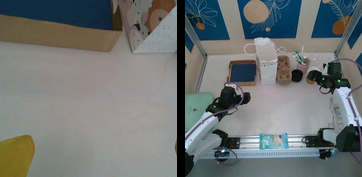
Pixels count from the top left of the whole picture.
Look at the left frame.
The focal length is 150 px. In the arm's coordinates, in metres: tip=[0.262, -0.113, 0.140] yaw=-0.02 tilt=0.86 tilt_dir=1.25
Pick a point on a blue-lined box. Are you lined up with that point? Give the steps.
Blue-lined box: pixel (50, 33)
Where the gripper would land if lowered vertically: (75, 143)
Gap right in the image ≈ -0.050 m
Gap up in the image ≈ 0.147 m
Image right, in the arm's axes = (cos(yaw), sin(yaw)) = (cos(-0.02), sin(-0.02)) = (1.000, -0.020)
Image up, in the arm's axes = (-sin(yaw), cos(yaw)) = (0.020, 1.000)
Move = gap right · image right + gap up · image up = -0.050 · (1.000, -0.020) + 0.147 · (0.020, 1.000) = (-0.047, 0.148) m
Target = tip + move = (0.262, -0.113) + (-0.047, 0.148) = (0.215, 0.035) m
Length of the move = √((-0.047)² + 0.148²) = 0.155 m
Lined up (within 0.02 m)? 0.155 ≥ 0.02, so no
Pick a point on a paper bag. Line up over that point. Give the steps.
Paper bag: pixel (168, 26)
Where the gripper would land if lowered vertically: (75, 143)
Gap right in the image ≈ 0.120 m
Gap up in the image ≈ 0.165 m
Image right, in the arm's axes = (cos(yaw), sin(yaw)) = (cos(-0.02), sin(-0.02)) = (1.000, -0.020)
Image up, in the arm's axes = (-sin(yaw), cos(yaw)) = (0.020, 1.000)
Move = gap right · image right + gap up · image up = 0.120 · (1.000, -0.020) + 0.165 · (0.020, 1.000) = (0.123, 0.163) m
Target = tip + move = (0.262, -0.113) + (0.123, 0.163) = (0.385, 0.050) m
Length of the move = √(0.123² + 0.163²) = 0.204 m
Already lined up (within 0.02 m)? 0.204 ≥ 0.02, so no
